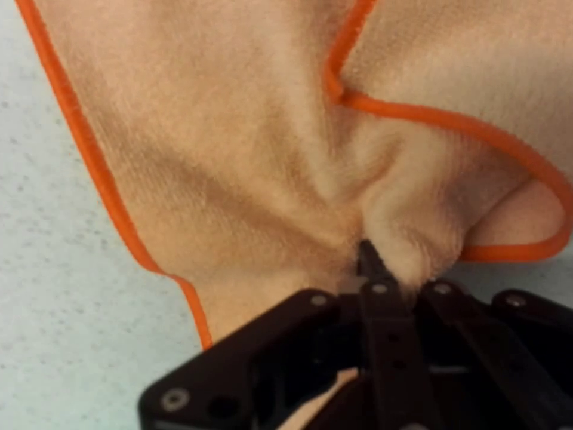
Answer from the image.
**Question:** Tell me the distance from the viewpoint to the spot at (478, 60). (in cm) Use a full sentence.
**Answer:** The spot at (478, 60) is at a depth of 12.8 cm.

**Question:** Distance of the orange cloth at (185, 149) from the lens (cm)? Use a full sentence.
**Answer:** The depth of the orange cloth at (185, 149) is 15.2 cm.

**Question:** Estimate the distance between the camera and the spot at (252, 255). (in cm) Use a full sentence.
**Answer:** The camera sees the spot at (252, 255) at a depth of 16.0 cm.

